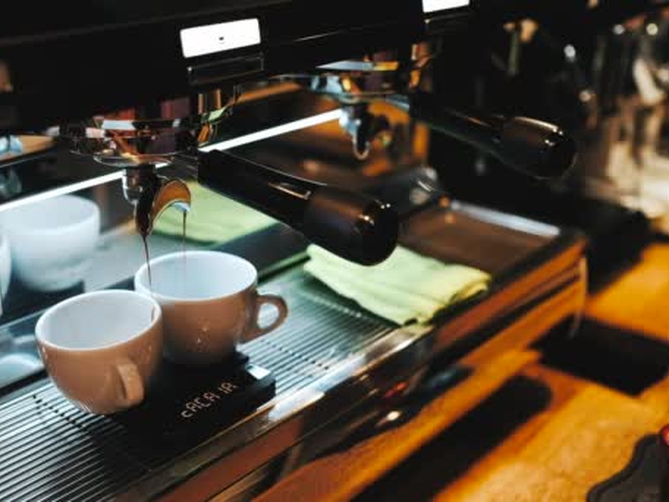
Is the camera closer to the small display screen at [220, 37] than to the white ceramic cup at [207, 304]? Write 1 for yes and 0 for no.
1
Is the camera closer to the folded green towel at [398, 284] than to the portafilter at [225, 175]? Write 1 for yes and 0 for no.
0
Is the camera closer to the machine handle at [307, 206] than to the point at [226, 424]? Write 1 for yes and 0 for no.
1
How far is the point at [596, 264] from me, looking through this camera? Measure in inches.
54.3 inches
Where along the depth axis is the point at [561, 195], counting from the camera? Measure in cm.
143.9 centimeters
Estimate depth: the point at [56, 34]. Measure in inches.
27.2 inches
